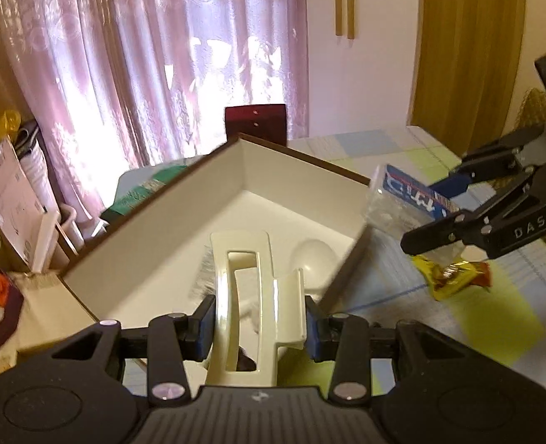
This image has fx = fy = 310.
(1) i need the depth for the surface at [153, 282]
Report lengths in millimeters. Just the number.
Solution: 405
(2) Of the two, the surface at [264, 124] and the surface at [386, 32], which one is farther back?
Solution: surface at [386, 32]
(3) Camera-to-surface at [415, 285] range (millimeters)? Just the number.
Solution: 402
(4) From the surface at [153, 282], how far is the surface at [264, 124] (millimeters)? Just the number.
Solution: 295
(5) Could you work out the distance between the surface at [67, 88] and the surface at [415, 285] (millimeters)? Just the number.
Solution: 1498
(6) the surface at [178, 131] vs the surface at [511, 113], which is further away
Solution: surface at [178, 131]
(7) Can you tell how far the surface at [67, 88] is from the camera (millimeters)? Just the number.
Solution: 1089
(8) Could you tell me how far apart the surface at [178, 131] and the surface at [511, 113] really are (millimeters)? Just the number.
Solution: 1443
